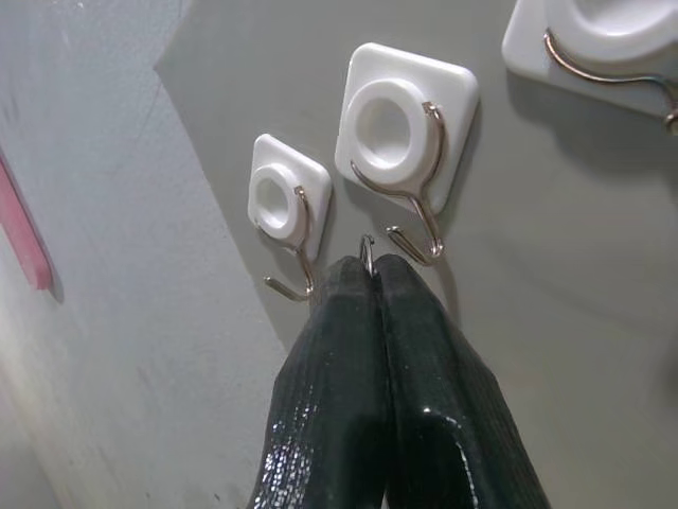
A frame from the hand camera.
in the picture how much farther away the point at (150, 451) is than the point at (593, 335)
Answer in cm. Number only.
34
I want to know how far the point at (663, 215) is from the camera. Answer in cm. Number only.
9
Looking at this photo, what's the depth of the point at (174, 124), in cm? Number only.
23
Need depth of the point at (41, 266) from the camera. Answer in cm. Number only.
49
Next: the point at (483, 72) or the point at (283, 381), which is closer to the camera?
point at (283, 381)
How far is the point at (150, 451) away from the point at (663, 215), in cm? Number only.
50
Based on this photo, what's the distance between the point at (593, 335) and the point at (41, 266), in cm? Number only.
56
How far are the point at (483, 72) and the point at (283, 381) from each other, in cm? Number only.
9
